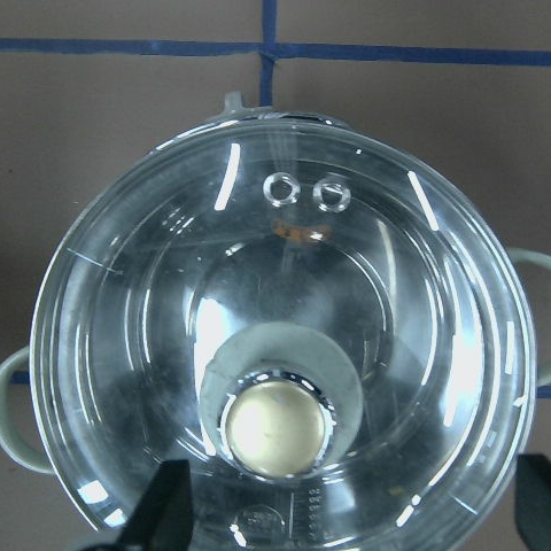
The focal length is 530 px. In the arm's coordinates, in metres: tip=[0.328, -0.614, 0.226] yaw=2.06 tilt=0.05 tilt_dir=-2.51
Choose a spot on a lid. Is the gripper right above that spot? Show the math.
Lid: pixel (280, 309)
Where the gripper would land: (342, 418)
Offset right in the picture ≈ -0.032 m
Offset up in the picture ≈ 0.025 m
Picture right, in the arm's axes = (cos(yaw), sin(yaw)) = (cos(2.06), sin(2.06)) = (-0.470, 0.883)
Picture up, in the arm's axes = (-sin(yaw), cos(yaw)) = (-0.883, -0.470)
Move = offset right × picture right + offset up × picture up = -0.032 × (-0.470, 0.883) + 0.025 × (-0.883, -0.470) = (-0.007, -0.040) m
Target = tip + move = (0.328, -0.614) + (-0.007, -0.040) = (0.321, -0.654) m
Length of the move = √((-0.007)² + (-0.040)²) = 0.041 m
Lined up (within 0.02 m)? 0.041 ≥ 0.02, so no
